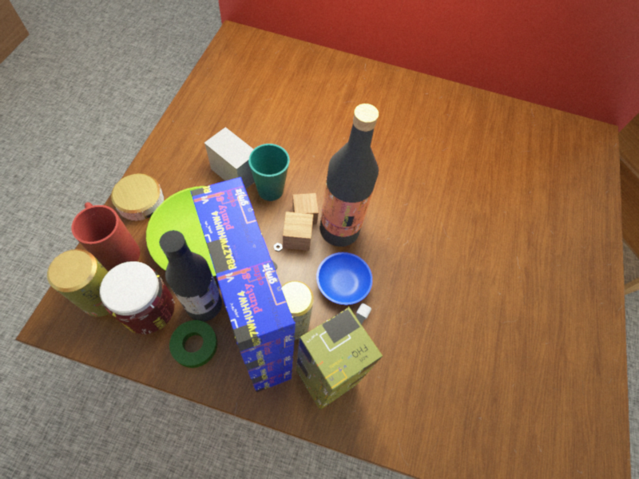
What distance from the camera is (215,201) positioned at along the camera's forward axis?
464 millimetres

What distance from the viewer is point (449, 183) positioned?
2.869 feet

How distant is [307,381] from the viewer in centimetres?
61.9

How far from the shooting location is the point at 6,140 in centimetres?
166.1

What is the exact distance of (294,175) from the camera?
0.856 meters

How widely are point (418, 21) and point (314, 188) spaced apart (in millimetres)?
431

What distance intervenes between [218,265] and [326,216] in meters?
0.325

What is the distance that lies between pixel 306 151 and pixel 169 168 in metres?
0.273

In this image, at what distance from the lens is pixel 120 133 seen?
1714 mm

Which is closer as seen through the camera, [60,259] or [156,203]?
[60,259]

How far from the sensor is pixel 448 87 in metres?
1.003

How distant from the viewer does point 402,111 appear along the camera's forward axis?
3.141 feet

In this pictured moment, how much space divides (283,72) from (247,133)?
0.199m

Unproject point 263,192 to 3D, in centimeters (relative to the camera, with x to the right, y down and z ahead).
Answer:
(-10.4, -8.7, 79.8)

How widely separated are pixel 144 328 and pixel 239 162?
31.9cm

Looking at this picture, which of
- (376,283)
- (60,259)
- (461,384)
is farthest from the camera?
(376,283)

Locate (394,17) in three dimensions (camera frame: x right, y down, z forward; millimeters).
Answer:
(160, -476, 924)

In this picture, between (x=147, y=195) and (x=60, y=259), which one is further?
(x=147, y=195)

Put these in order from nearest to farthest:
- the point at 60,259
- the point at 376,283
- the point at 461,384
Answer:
the point at 60,259
the point at 461,384
the point at 376,283

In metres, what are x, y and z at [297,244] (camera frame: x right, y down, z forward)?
(-0.039, 0.009, 0.763)

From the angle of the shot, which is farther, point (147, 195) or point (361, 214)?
point (147, 195)

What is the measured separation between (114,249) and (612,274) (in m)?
0.878

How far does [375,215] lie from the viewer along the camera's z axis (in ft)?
2.712
